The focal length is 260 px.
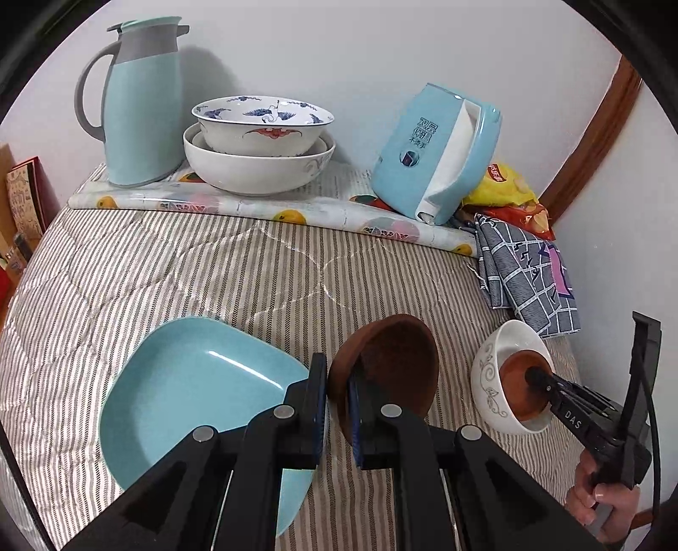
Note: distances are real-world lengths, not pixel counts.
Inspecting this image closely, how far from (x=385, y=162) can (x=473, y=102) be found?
0.522ft

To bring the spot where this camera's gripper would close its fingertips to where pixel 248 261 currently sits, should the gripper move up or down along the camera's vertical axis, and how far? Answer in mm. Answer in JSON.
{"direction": "up", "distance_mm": 68}

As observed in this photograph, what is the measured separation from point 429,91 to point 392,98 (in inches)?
3.94

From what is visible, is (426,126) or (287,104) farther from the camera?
(287,104)

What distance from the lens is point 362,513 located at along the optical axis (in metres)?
0.149

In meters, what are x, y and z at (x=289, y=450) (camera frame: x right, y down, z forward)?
(-0.013, 0.045, 0.065)

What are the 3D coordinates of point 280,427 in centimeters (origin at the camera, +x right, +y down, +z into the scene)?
(-1.6, 4.0, 6.9)

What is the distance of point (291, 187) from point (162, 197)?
155 mm

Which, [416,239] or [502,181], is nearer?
[416,239]

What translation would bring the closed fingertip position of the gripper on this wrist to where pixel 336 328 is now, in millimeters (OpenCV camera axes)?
(2, -4, 105)

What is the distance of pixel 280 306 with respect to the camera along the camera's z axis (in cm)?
23.2

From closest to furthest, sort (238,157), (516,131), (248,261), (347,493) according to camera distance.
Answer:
1. (347,493)
2. (238,157)
3. (248,261)
4. (516,131)

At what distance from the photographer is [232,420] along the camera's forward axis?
0.158 m

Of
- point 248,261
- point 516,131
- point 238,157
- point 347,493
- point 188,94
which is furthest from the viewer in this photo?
point 516,131

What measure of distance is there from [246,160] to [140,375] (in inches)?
8.17

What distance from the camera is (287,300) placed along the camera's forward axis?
23.8cm

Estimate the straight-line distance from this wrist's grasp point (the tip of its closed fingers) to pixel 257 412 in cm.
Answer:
8.0

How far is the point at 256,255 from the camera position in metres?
0.255

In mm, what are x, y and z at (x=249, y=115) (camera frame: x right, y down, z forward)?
(-127, -268, 307)

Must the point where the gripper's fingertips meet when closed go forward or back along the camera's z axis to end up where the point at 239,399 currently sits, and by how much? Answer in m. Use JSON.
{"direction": "forward", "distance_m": 0.036}

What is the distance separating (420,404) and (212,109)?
39.8 centimetres

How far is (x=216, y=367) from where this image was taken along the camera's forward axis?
0.171 meters

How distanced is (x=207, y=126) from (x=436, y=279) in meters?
0.325

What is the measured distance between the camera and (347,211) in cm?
29.6

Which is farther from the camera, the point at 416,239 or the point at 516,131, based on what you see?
the point at 516,131

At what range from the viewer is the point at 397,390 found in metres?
0.124

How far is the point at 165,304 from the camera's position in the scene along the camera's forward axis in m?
0.198
